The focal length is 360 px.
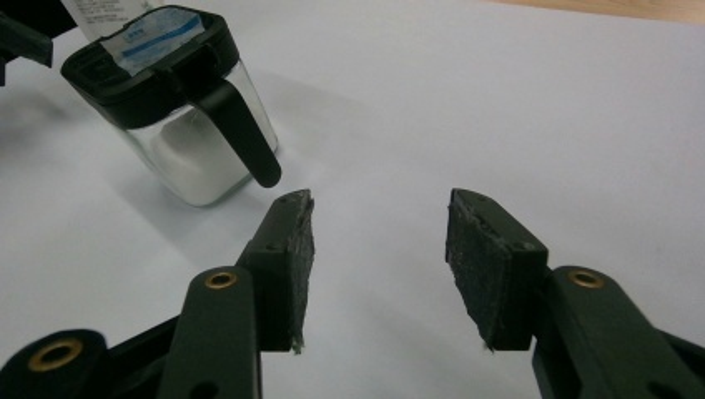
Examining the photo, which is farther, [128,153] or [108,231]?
[128,153]

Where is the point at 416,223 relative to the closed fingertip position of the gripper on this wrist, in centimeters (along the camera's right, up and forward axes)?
(2.4, -0.4, 7.2)

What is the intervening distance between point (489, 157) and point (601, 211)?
0.06 meters

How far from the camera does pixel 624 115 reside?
20.0 cm

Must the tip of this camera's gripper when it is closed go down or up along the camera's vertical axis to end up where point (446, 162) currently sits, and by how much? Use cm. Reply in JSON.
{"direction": "up", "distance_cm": 3.0}

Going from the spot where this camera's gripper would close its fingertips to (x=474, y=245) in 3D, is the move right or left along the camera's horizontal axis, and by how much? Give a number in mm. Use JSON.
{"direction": "right", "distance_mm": 20}

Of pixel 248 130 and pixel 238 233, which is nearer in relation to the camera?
pixel 248 130

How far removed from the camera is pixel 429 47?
284 millimetres

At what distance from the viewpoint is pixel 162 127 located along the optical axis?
175mm

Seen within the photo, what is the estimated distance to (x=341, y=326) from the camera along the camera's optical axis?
0.16 metres

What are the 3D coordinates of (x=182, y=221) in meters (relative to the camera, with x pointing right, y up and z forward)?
(-0.103, -0.013, 0.218)

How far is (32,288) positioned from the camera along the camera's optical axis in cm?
20.9

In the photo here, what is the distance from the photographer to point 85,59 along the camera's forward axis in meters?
0.18

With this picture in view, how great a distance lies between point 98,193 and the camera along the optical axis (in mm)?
253

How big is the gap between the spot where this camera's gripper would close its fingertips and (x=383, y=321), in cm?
6.3

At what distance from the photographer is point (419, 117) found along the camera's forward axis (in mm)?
234

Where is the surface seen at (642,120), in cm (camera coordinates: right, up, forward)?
(15.9, 4.4, 19.6)

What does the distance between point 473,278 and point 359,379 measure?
8.2cm

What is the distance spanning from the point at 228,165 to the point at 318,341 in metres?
0.11

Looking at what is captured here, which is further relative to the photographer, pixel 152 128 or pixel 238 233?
pixel 238 233

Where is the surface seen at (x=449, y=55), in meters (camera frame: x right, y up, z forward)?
(0.074, 0.109, 0.271)

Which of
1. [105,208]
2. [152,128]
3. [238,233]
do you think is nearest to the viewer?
[152,128]

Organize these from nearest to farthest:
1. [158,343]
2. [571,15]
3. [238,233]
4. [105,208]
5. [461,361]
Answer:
1. [158,343]
2. [461,361]
3. [238,233]
4. [105,208]
5. [571,15]

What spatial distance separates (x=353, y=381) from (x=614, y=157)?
0.17 metres

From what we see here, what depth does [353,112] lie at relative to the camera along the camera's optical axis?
251 millimetres

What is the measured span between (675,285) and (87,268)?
291 mm

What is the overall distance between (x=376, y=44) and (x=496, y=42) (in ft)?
0.31
